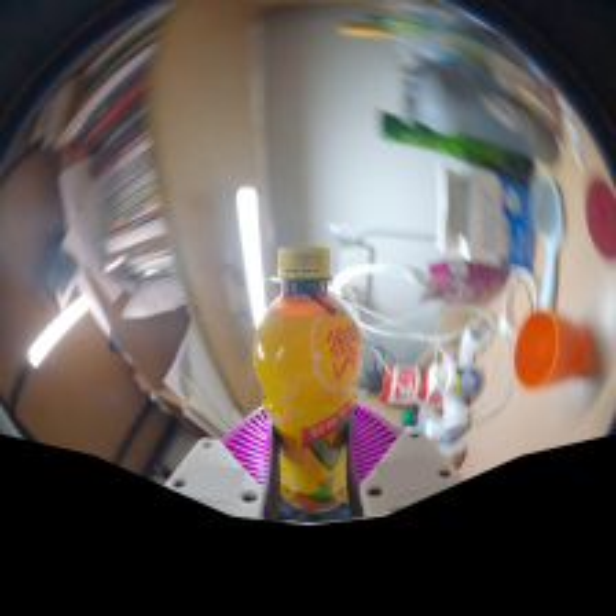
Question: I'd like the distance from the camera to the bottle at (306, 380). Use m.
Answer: It's roughly 0.088m from the lens.

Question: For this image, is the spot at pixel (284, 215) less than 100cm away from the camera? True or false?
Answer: True.

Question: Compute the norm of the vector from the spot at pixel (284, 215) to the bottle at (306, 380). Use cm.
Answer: The distance is about 55.8cm.

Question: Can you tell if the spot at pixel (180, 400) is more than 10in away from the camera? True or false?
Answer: True.

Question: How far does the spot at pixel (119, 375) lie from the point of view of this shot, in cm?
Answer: Estimated at 62.2cm.

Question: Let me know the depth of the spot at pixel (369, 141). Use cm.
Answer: It's roughly 42.8cm from the lens.

